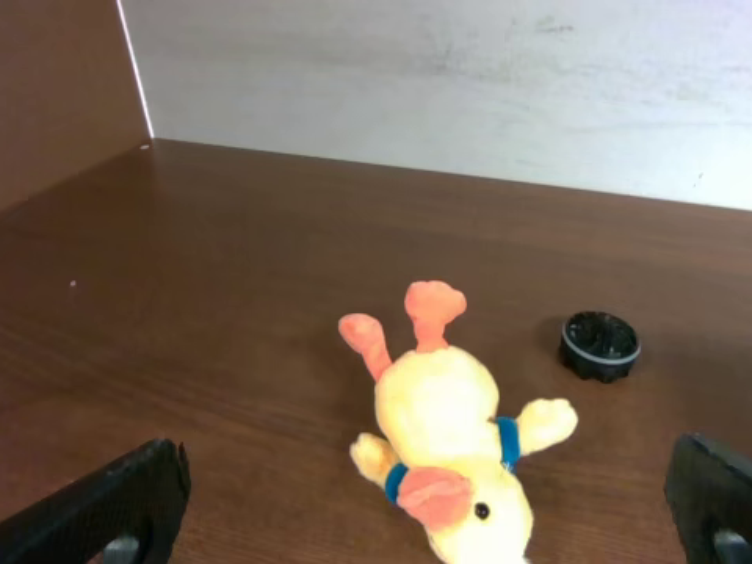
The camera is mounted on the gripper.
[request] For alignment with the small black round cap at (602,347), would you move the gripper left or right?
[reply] Pretty sure it's right.
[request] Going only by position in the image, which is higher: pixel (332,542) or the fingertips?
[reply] In the image, the fingertips appear higher than pixel (332,542).
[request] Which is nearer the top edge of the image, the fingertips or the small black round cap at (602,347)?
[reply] The small black round cap at (602,347) is closer to the top edge than the fingertips.
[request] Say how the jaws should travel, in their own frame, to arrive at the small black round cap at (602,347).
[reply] It's 11.8 cm to the right, 12.3 cm down and 22.7 cm forward in the gripper's frame.
